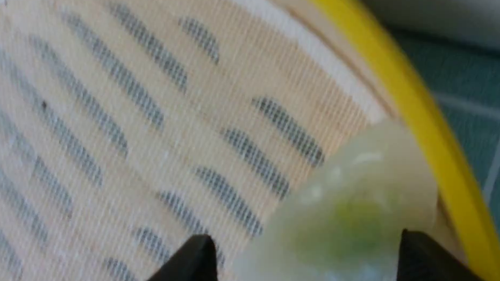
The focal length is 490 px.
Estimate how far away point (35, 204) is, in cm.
16.8
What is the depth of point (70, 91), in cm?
16.8
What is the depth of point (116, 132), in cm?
16.4
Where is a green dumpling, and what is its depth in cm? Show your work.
Pixel: (322, 253)
Opposite edges: (304, 183), (392, 276)
Apparent span = √((392 - 304)² + (276 - 183)²) = 128 px
Real span ≈ 3.6 cm
Depth = focal length · real span / apparent span = 490 · 3.6 / 128 = 13.8 cm
